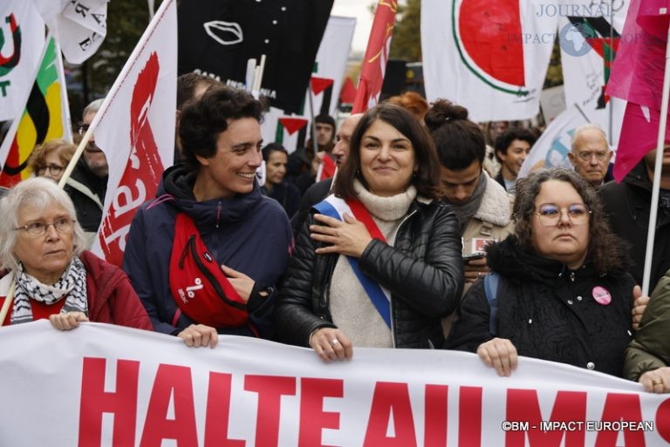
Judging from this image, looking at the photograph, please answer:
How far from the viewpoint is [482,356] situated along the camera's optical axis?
3631 mm

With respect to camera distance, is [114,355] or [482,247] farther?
[482,247]

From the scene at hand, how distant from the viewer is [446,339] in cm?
391

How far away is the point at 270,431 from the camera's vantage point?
3.74 meters

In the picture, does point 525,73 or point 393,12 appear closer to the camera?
point 393,12

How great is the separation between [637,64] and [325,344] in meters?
1.96

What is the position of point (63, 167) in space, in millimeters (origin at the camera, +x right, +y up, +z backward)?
(-1517, 312, -5895)

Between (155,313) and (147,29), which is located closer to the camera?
(155,313)

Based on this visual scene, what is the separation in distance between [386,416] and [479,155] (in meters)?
1.46

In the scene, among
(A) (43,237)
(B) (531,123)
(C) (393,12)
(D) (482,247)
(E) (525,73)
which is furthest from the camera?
(B) (531,123)

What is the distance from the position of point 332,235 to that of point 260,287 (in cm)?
38

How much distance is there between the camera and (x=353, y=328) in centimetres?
380

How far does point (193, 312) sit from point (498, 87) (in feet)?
14.4

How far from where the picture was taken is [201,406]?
377 centimetres

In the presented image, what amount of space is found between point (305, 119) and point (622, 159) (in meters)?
7.94

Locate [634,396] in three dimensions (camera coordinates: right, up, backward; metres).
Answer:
(1.01, -0.58, -3.55)

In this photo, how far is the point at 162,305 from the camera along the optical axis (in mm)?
4004

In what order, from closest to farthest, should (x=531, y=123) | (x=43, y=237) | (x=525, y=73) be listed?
(x=43, y=237), (x=525, y=73), (x=531, y=123)

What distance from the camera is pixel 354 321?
379 cm

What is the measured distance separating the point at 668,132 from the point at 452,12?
11.6ft

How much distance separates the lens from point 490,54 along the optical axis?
307 inches

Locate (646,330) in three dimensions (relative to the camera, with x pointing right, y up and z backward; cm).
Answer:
(106, -36, -359)

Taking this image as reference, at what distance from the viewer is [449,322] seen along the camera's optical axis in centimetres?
426
